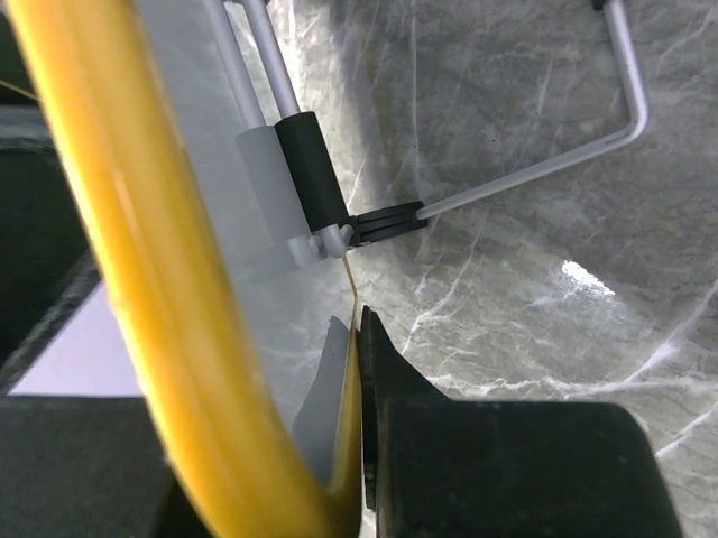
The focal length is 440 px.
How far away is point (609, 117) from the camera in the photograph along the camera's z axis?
0.136 meters

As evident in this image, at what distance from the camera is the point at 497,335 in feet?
0.628

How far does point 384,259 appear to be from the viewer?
24.4 centimetres

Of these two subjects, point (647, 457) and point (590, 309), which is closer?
point (647, 457)

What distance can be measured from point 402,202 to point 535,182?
2.97 inches

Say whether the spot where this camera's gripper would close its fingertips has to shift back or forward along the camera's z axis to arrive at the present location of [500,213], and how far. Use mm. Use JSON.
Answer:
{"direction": "forward", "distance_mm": 27}

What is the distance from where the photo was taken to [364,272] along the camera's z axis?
0.864ft

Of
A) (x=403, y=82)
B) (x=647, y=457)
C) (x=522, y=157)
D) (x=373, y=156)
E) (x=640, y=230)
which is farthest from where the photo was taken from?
(x=373, y=156)

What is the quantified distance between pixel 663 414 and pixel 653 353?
0.021 meters

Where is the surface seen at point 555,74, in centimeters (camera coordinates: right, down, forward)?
(6.3, -6.4, 14.6)

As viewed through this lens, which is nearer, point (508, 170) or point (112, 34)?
point (112, 34)

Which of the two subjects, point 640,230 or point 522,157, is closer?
point 640,230

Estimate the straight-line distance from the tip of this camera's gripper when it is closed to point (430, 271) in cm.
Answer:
7.8

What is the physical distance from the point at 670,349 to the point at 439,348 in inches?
4.18

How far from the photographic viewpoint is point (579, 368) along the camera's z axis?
16.3cm

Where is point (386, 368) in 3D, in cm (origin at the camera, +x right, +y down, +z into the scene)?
(0.4, 2.2, 9.5)

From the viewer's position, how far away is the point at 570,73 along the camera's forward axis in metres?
0.142

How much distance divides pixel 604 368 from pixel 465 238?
0.075 m

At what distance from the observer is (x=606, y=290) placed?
149 mm

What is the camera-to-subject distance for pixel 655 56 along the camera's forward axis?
0.403 ft

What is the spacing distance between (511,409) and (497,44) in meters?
0.161

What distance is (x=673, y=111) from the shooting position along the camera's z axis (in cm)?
12.2

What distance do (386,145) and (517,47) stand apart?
8.2 centimetres

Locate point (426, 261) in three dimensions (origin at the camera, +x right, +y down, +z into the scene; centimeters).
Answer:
(2.9, -0.2, 21.7)

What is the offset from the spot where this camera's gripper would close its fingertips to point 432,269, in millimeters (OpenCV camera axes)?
(37, -17, 66)

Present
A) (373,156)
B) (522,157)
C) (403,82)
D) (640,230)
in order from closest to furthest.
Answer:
1. (640,230)
2. (522,157)
3. (403,82)
4. (373,156)

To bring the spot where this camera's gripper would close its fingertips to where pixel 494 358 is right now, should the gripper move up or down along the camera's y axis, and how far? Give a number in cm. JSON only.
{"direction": "down", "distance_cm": 2.2}
